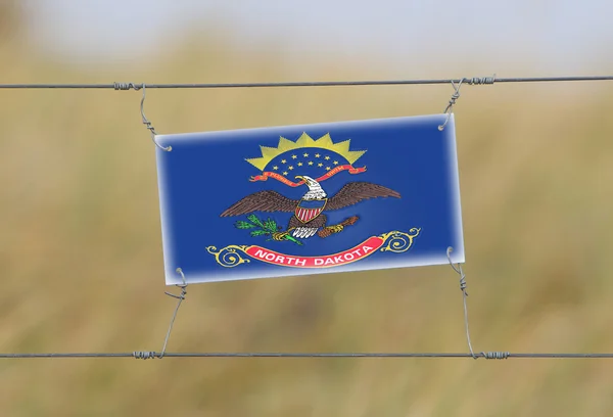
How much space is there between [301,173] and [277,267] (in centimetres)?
51

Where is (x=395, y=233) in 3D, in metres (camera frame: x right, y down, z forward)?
(0.47, 0.13, 3.95)

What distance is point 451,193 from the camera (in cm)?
394

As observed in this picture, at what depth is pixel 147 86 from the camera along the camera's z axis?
400cm

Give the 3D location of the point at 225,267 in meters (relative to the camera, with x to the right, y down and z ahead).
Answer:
(-0.42, 0.31, 3.93)

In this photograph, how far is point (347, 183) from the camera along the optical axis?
13.0 ft

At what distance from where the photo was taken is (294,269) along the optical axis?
12.9ft

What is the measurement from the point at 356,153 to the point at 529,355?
1.34 metres

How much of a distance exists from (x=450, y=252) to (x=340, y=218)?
600mm

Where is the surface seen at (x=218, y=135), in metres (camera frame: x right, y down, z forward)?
(-0.47, -0.39, 3.98)

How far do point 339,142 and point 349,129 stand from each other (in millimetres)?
88

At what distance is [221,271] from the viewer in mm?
3930

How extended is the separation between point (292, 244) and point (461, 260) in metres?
0.88

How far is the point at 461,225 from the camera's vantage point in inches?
155

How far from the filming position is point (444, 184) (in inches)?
155

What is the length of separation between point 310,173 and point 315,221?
10.0 inches

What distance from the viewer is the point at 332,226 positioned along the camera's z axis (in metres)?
3.97

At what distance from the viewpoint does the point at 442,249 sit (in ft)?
12.9
